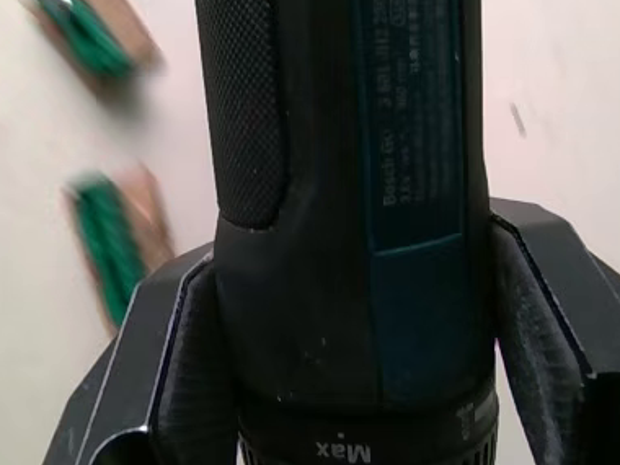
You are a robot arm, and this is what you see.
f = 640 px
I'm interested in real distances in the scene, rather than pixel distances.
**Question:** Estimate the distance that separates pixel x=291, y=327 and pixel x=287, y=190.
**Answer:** approx. 1.7 cm

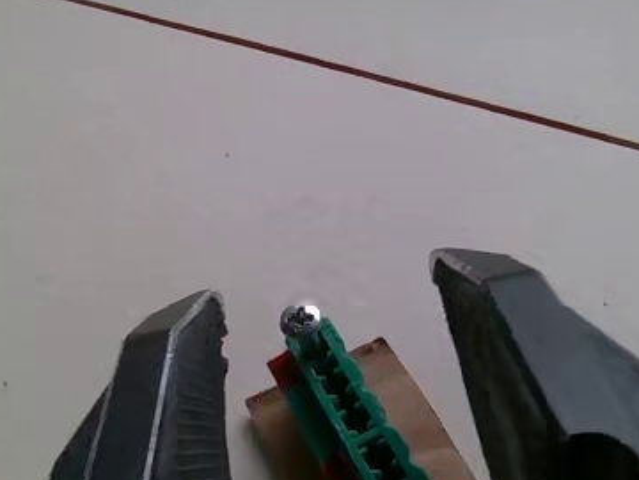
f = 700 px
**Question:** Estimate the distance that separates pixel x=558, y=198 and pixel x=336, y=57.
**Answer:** approx. 6.3 cm

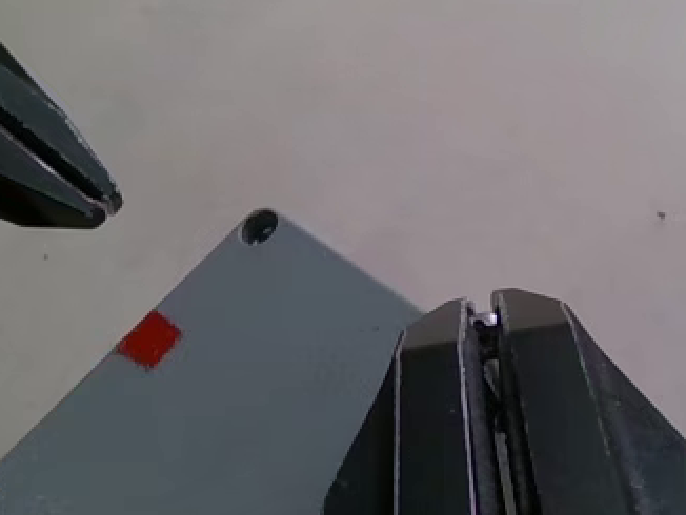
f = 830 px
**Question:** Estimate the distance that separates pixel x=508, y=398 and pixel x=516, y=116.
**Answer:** approx. 15.9 cm

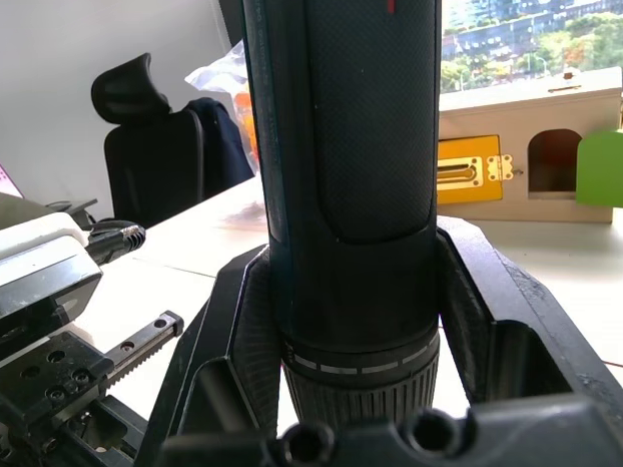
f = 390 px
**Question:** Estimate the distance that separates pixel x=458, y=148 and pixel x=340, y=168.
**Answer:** approx. 36.6 cm

